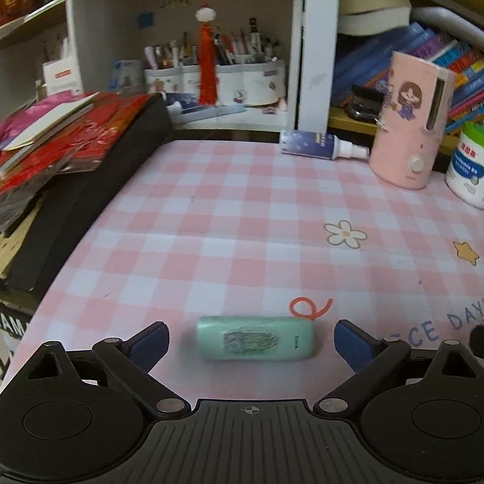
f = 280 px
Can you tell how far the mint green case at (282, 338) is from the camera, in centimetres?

14.7 centimetres

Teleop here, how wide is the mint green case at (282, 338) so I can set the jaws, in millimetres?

24 millimetres

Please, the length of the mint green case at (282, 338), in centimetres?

6.5 centimetres

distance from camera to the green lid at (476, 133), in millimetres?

239 millimetres

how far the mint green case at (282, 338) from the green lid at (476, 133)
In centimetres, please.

34.4 centimetres

